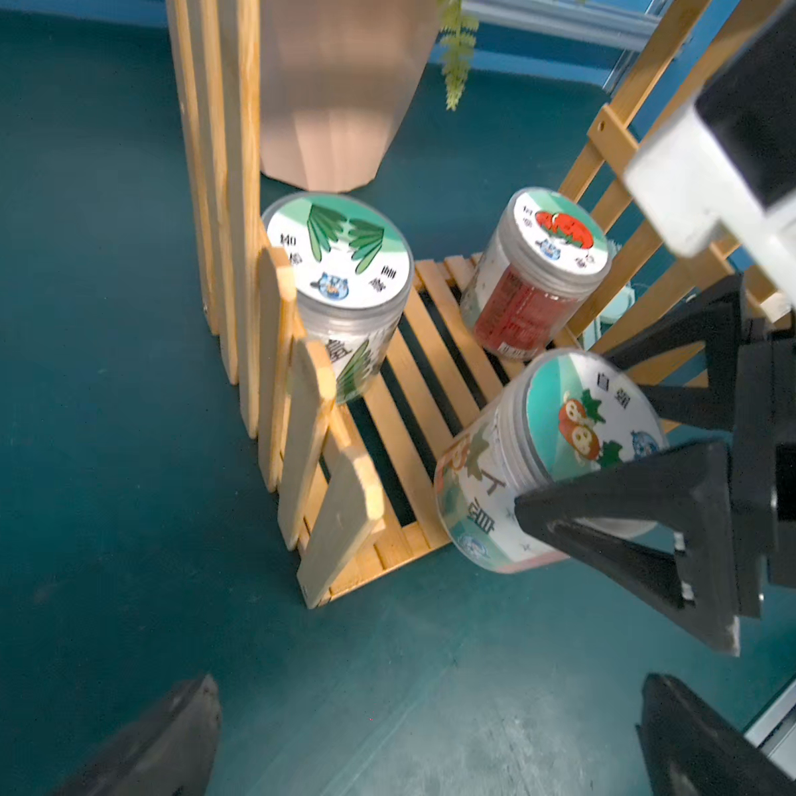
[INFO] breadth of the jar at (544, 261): 2.9in
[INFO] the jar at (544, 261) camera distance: 11.2in
